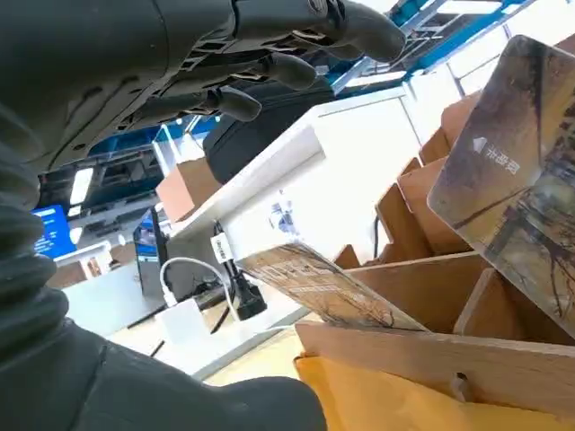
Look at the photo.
Q: Report the point-to-point distance between the point at column 362, row 213 and the point at column 173, row 355. Give it in mm. Leave out the unit.
A: 290
Q: Between the point at column 507, row 306 and the point at column 260, row 300, what's the distance, in mm? Leave out the unit.
A: 373
Q: depth check: the point at column 260, row 300 vs the point at column 296, row 96, which is farther
A: point at column 296, row 96
Q: Straight-line distance, the point at column 398, row 227 to the point at column 402, row 197, in mm? Leave out the unit.
A: 19
Q: Give the depth of the point at column 402, row 197 relative to the camera. Give it in mm. Leave out the unit.
A: 223
Q: The point at column 173, row 355 is less than 570 millimetres from camera, true? Answer yes or no.
A: Yes.
